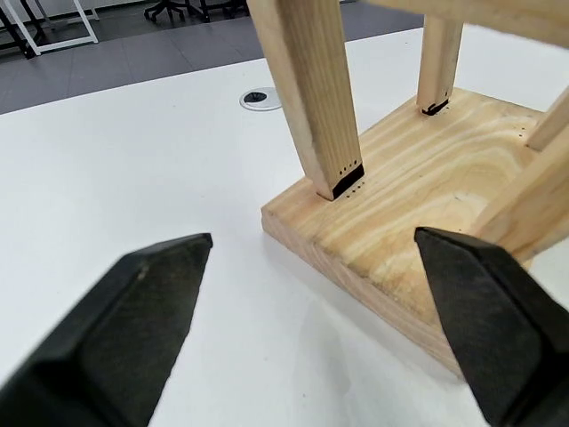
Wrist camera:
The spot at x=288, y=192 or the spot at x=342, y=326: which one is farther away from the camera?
the spot at x=288, y=192
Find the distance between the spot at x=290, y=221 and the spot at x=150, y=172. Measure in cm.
15.2 centimetres
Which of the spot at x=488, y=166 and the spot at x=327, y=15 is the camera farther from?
the spot at x=488, y=166
